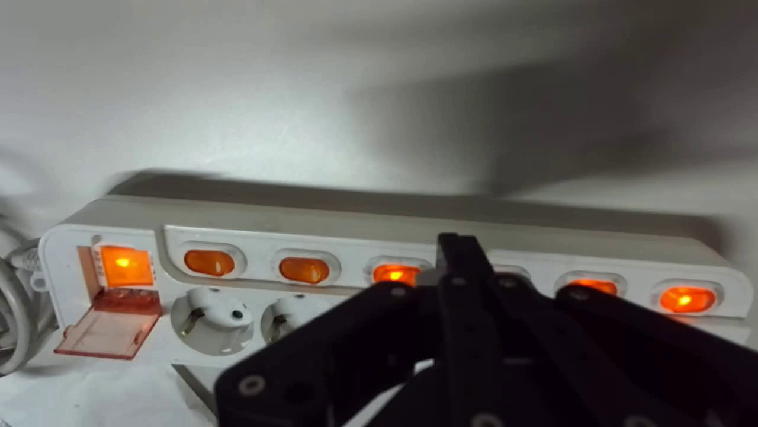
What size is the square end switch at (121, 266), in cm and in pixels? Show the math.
Real size ≈ 2.3 cm
Endpoints: (100, 266), (151, 266)
Size in the image = 151 − 100 = 51 px
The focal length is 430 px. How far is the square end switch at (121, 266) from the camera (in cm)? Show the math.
Depth = focal length × real size / size in the image = 430 × 2.3 / 51 = 19.4 cm
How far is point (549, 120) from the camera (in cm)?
19.5
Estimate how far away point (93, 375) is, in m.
0.26
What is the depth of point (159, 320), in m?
0.20
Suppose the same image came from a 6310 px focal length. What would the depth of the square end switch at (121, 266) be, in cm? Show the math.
Depth = focal length × real size / size in the image = 6310 × 2.3 / 51 = 284.6 cm
